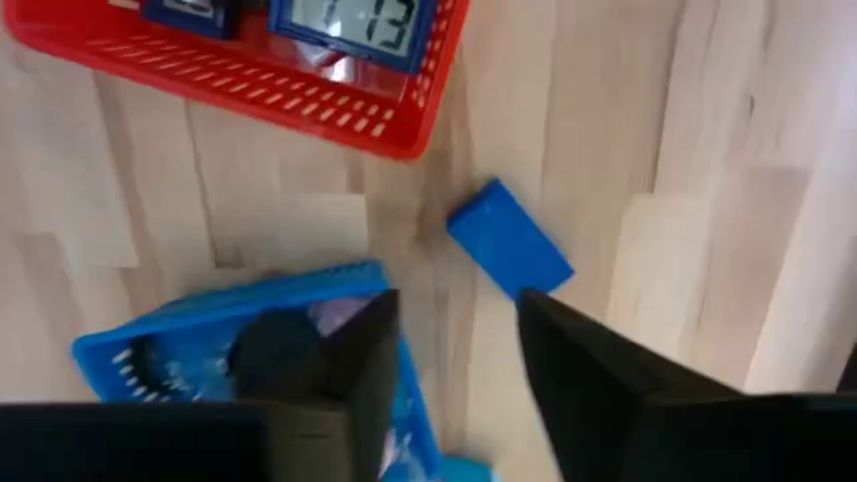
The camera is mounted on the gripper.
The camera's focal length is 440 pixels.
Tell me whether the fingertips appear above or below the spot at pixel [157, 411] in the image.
Above.
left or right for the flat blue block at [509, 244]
Right.
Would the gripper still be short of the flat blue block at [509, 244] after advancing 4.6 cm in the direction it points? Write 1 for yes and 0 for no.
1
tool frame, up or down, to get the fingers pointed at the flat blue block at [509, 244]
Down.
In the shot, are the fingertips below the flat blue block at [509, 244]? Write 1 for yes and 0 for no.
1.
